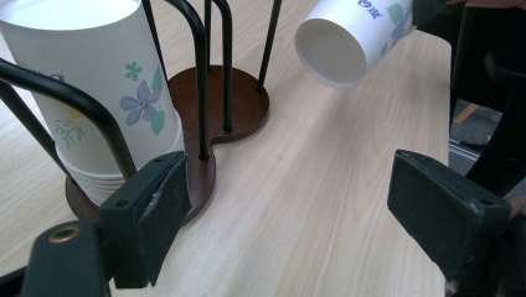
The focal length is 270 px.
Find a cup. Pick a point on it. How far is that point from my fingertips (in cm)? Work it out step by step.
Where the fingertips would meet: at (286, 166), depth ≈ 11.4 cm
Cup: at (351, 30), depth ≈ 15.3 cm
Forward = object depth − fingertip depth = 15.3 − 11.4 = 3.9 cm
Right of the fingertips ≈ 4.1 cm
Down from the fingertips ≈ -7.5 cm
Distance = √(forward² + right² + down²) = √(3.9² + 4.1² + (-7.5)²) = 9.4 cm
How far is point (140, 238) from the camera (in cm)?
6.5
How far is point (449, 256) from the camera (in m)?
0.068
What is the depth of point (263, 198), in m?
0.217
